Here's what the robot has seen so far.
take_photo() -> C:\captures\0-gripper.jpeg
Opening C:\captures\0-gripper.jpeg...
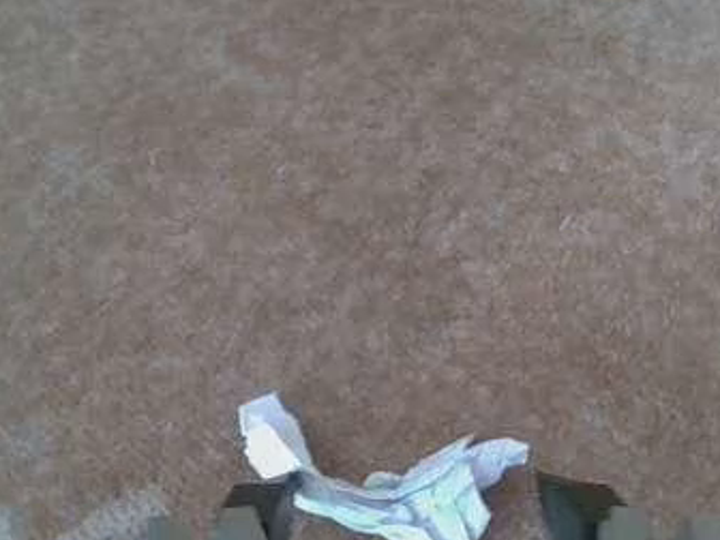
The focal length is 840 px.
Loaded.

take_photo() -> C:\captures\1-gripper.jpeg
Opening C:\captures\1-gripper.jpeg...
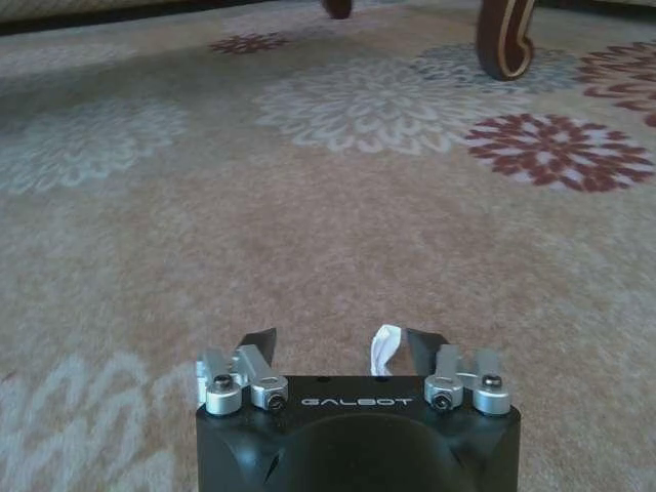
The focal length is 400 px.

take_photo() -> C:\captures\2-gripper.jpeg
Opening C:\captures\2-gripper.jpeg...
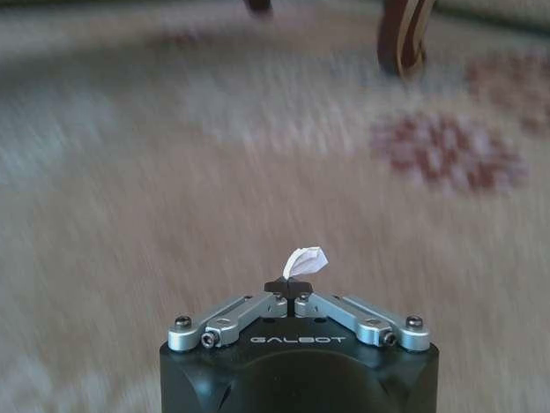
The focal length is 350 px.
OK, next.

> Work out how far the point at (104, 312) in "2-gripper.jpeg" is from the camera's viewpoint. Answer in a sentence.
The camera is separated from the point at (104, 312) in "2-gripper.jpeg" by 30.9 cm.
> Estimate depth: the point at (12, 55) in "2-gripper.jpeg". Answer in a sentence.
The picture puts the point at (12, 55) in "2-gripper.jpeg" at a depth of 82.2 cm.
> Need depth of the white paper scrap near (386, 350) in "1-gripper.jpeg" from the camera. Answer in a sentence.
Seen from the camera, the white paper scrap near (386, 350) in "1-gripper.jpeg" lies at a depth of 29.7 cm.
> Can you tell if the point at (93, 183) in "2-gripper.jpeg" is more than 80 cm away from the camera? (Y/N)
N
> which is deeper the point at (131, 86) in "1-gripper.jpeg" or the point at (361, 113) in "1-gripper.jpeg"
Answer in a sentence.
Between the point at (361, 113) in "1-gripper.jpeg" and the point at (131, 86) in "1-gripper.jpeg", the one that lies farther from the camera is the point at (131, 86) in "1-gripper.jpeg".
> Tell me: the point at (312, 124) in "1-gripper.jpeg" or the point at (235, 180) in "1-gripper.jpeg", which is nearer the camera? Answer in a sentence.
Of the point at (235, 180) in "1-gripper.jpeg" and the point at (312, 124) in "1-gripper.jpeg", the one nearer the lens is the point at (235, 180) in "1-gripper.jpeg".
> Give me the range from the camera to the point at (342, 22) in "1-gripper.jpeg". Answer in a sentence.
The depth of the point at (342, 22) in "1-gripper.jpeg" is 120.0 cm.
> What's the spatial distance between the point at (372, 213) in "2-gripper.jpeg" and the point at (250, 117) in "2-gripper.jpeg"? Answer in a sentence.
The actual distance between the point at (372, 213) in "2-gripper.jpeg" and the point at (250, 117) in "2-gripper.jpeg" is close to 30.1 cm.
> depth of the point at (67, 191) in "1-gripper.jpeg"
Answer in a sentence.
The camera depth at the point at (67, 191) in "1-gripper.jpeg" is 51.8 cm.
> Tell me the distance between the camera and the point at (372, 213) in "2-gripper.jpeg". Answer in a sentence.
The distance from the camera to the point at (372, 213) in "2-gripper.jpeg" comes out to 41.4 cm.
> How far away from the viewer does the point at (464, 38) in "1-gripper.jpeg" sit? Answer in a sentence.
In camera coordinates, the point at (464, 38) in "1-gripper.jpeg" has a depth of 99.8 cm.
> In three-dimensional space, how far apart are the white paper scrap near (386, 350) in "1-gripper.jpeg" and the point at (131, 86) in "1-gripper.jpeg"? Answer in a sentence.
As the crow flies, the white paper scrap near (386, 350) in "1-gripper.jpeg" to the point at (131, 86) in "1-gripper.jpeg" is 80.9 cm.
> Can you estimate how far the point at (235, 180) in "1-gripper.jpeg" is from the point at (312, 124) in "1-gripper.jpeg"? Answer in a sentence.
The estimated distance from the point at (235, 180) in "1-gripper.jpeg" to the point at (312, 124) in "1-gripper.jpeg" is 19.1 cm.
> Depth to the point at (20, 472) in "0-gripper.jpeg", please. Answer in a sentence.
The distance from the camera to the point at (20, 472) in "0-gripper.jpeg" is 27.9 cm.
